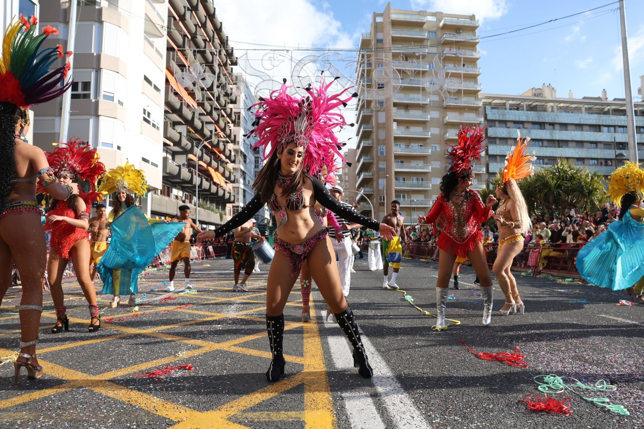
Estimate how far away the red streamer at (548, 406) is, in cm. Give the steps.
Opposite edges: (519, 401), (570, 407)
Actual size ≈ 32.4 cm
Size in the image = sqrt((570 - 519)^2 + (407 - 401)^2) = 51 px
Focal length ≈ 430 px
Depth = focal length * actual size / size in the image = 430 * 32.4 / 51 = 273.2 cm
